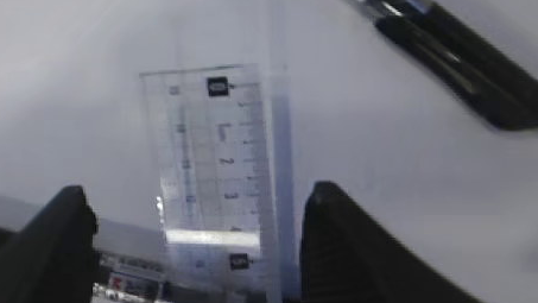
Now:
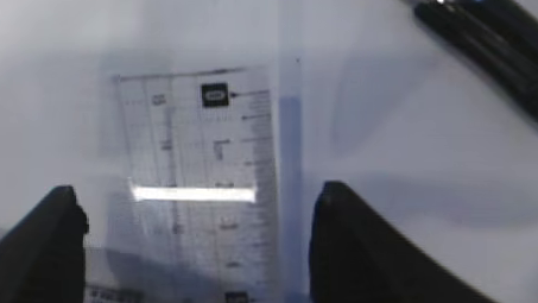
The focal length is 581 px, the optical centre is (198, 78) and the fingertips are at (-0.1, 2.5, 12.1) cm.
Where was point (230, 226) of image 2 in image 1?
[232, 196]
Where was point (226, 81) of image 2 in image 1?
[226, 75]
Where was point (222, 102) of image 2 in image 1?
[224, 92]
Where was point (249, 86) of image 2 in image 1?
[244, 79]
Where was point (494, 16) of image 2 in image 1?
[438, 27]
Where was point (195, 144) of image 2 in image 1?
[203, 127]
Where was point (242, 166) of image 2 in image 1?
[241, 145]
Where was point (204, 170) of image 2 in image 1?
[211, 149]
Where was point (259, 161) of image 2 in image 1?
[254, 140]
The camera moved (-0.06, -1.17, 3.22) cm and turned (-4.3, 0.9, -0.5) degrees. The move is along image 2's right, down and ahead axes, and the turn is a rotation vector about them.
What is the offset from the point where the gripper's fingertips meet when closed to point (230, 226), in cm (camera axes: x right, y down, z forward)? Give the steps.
In image 1: (232, 196)
Lens distortion: small
With the camera's turn undone = (232, 196) rotated by (4.3, -0.9, 0.5) degrees = (222, 151)
Shift in y = 151 - 226 = -75 px
Pixels from centre = 151 - 78 = 73 px
Depth = (focal length * move down - pixels from centre * move ahead) / shift = (581 * (-1.17) - 73 * 3.22) / (-75) = (-679.77 - 235.06) / (-75) = -914.83 / (-75) = 12.2 cm
Right of the camera = (x - centre x) * depth / focal length = (230 - 198) * 12.2 / 581 = 0.7 cm
Down from the camera = (y - centre y) * depth / focal length = (226 - 78) * 12.2 / 581 = 3.1 cm
Offset = (right, down, depth) - fingertips = (0.7, 3.1, 12.2) - (-0.1, 2.5, 12.1) = (0.8, 0.6, 0.1) cm
Would the fingertips close on that exact spot? yes
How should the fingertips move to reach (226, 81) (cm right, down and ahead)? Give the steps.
In image 1: (226, 75)
Lens distortion: small
With the camera's turn undone = (226, 75) rotated by (4.3, -0.9, 0.5) degrees = (217, 32)
Shift in y = 32 - 81 = -49 px
Pixels from centre = 32 - 78 = -46 px
Depth = (focal length * move down - pixels from centre * move ahead) / shift = (581 * (-1.17) - (-46) * 3.22) / (-49) = (-679.77 - (-148.12)) / (-49) = -531.65 / (-49) = 10.8 cm
Right of the camera = (x - centre x) * depth / focal length = (226 - 198) * 10.8 / 581 = 0.5 cm
Down from the camera = (y - centre y) * depth / focal length = (81 - 78) * 10.8 / 581 = 0.1 cm
Offset = (right, down, depth) - fingertips = (0.5, 0.1, 10.8) - (-0.1, 2.5, 12.1) = (0.6, -2.4, -1.3) cm
Would the fingertips close on that exact spot? no
